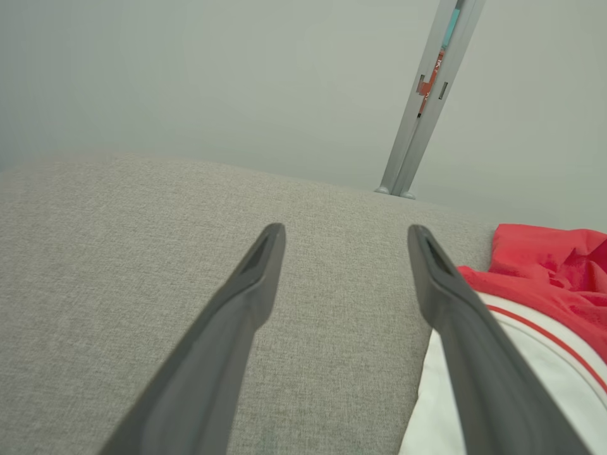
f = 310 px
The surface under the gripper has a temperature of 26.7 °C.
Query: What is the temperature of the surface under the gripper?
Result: 26.7 °C
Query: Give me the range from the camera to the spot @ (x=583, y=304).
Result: 16.9 centimetres
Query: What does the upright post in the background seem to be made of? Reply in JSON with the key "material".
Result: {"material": "metal"}
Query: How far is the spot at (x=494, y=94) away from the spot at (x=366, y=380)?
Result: 65.3 centimetres
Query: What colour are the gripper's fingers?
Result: The gripper's fingers are dark grey.
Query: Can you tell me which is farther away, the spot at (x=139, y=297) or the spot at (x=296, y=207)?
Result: the spot at (x=296, y=207)
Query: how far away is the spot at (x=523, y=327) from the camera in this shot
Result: 17.0 centimetres
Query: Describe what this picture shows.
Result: Two gripper fingers reach over a flat surface, with some bunched-up cloth at the right and a metal post standing at the back.
